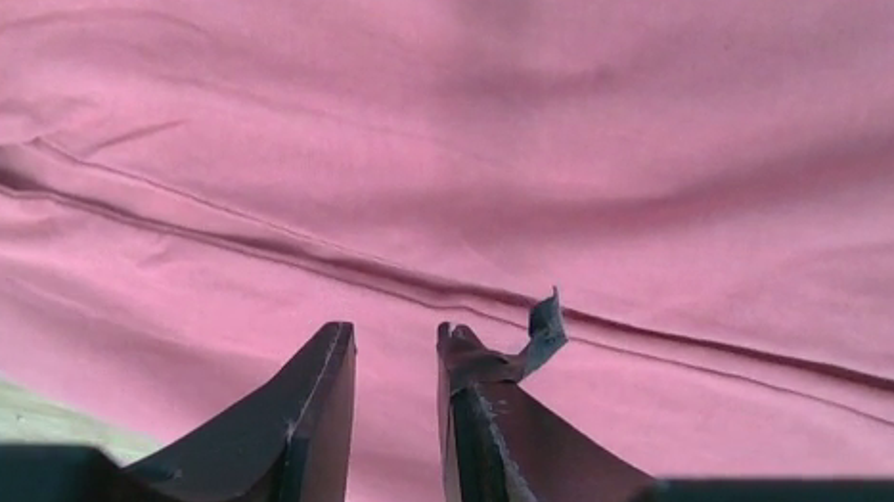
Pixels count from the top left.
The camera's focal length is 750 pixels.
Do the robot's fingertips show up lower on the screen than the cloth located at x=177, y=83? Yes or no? Yes
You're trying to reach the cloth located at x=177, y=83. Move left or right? left
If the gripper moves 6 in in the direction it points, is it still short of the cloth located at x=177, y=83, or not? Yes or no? No
